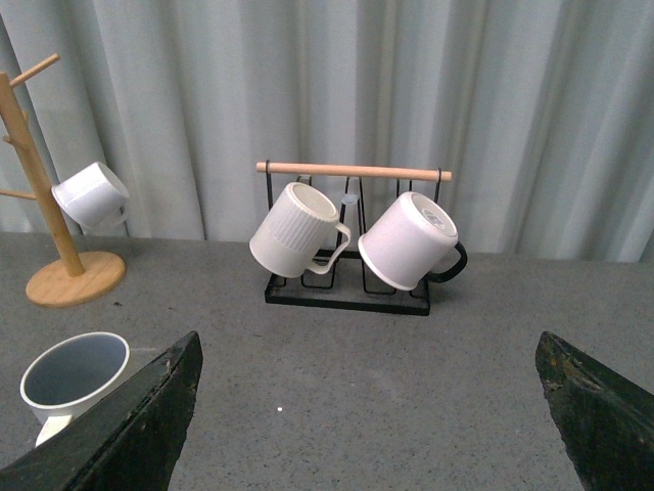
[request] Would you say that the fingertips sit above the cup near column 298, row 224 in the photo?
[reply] No.
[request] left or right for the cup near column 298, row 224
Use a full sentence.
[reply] In this image, the cup near column 298, row 224 sits on the gripper's left.
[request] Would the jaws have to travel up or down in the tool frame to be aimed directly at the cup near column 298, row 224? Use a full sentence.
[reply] To aim directly at the cup near column 298, row 224, the end effector must shift, in its own frame, down.
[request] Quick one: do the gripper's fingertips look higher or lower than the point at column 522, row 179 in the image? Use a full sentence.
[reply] The gripper's fingertips are lower in the image.
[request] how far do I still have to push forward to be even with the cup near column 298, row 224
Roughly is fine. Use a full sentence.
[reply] Ignoring sideways offset, the cup near column 298, row 224 is ahead of the fingertips along the tool axis by 352 mm.
